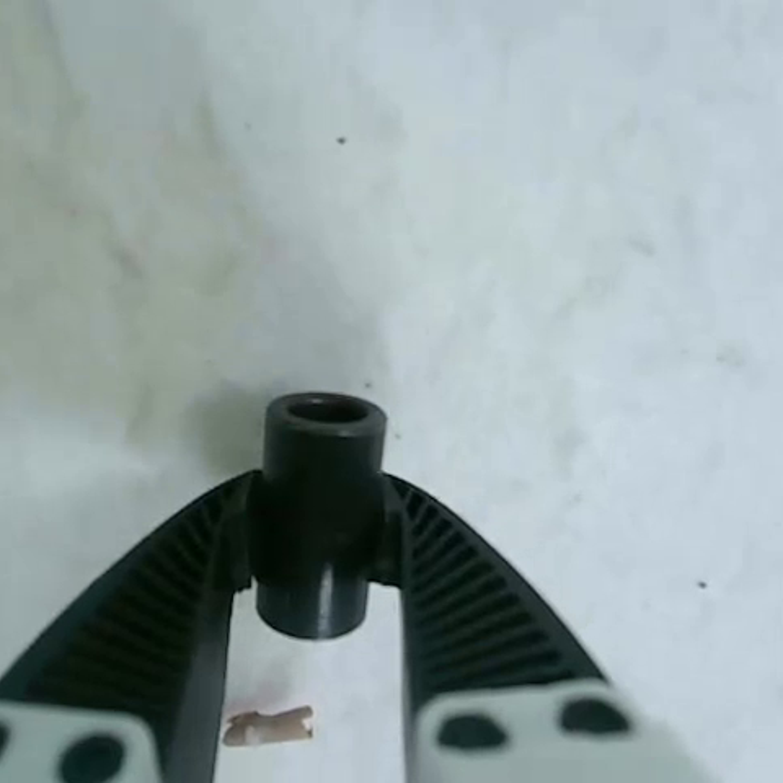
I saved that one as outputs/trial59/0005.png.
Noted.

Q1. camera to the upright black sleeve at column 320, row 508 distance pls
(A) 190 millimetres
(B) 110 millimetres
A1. B

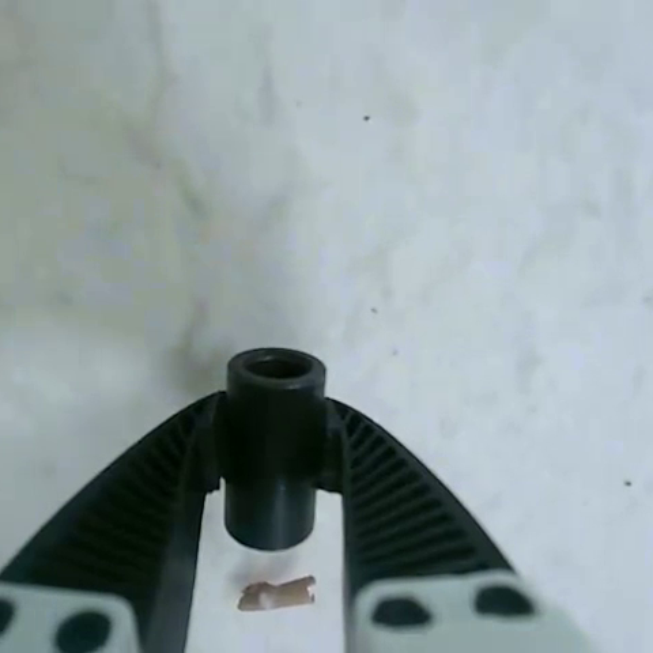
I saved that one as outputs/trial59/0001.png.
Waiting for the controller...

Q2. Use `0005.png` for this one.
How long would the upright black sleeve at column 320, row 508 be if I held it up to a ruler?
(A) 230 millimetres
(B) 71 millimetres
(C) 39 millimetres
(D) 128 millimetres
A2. C

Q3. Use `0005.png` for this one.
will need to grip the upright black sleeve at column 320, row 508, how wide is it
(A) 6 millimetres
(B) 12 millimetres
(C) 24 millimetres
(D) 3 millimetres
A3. C

